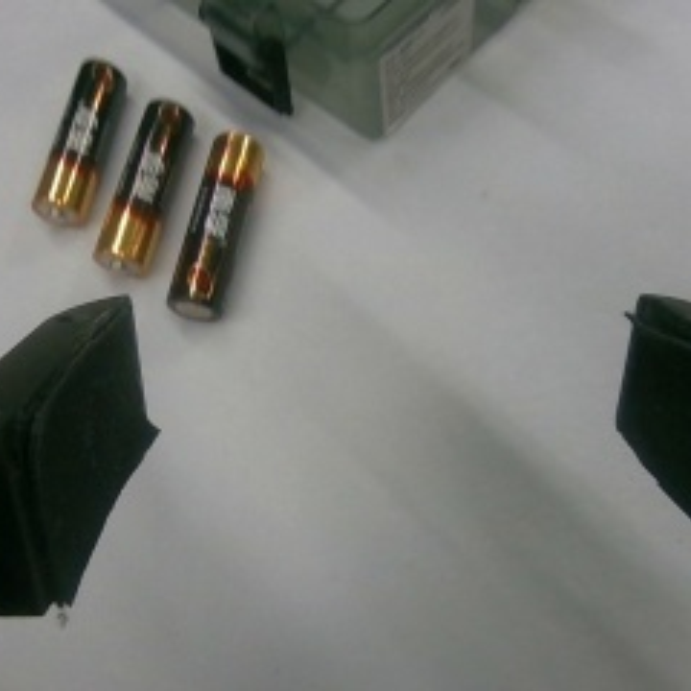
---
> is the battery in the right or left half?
Left
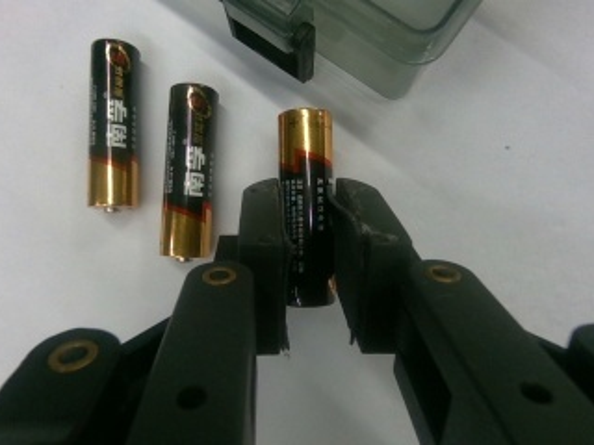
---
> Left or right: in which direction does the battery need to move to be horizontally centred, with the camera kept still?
Right
